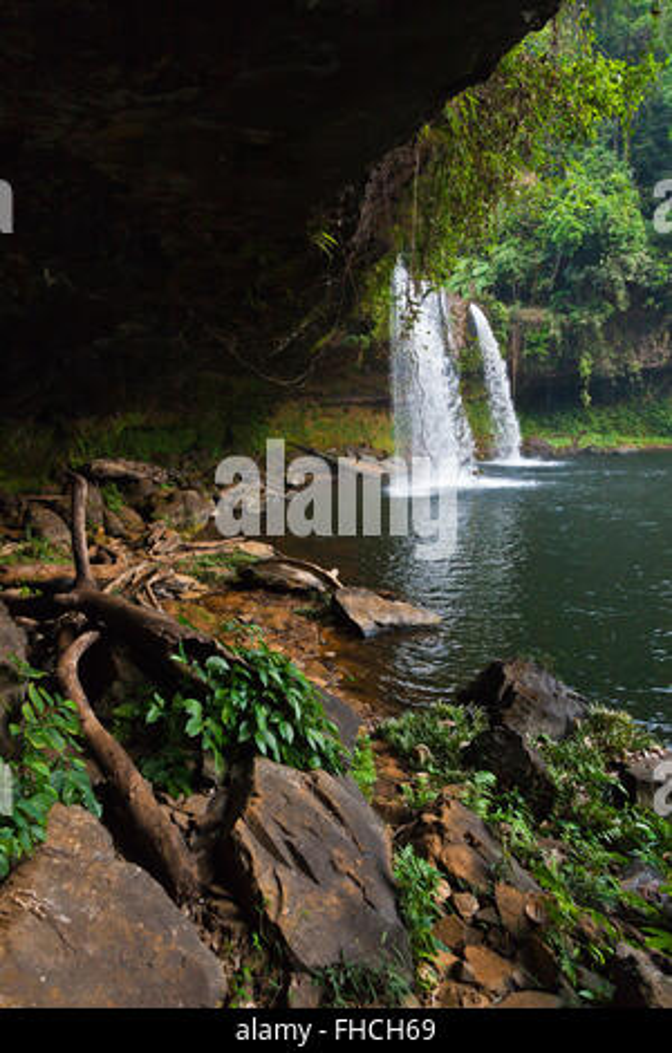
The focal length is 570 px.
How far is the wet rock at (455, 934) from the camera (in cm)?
227.5
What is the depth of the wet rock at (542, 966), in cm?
210.2
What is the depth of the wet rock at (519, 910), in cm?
233.8
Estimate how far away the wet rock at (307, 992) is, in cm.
182.9
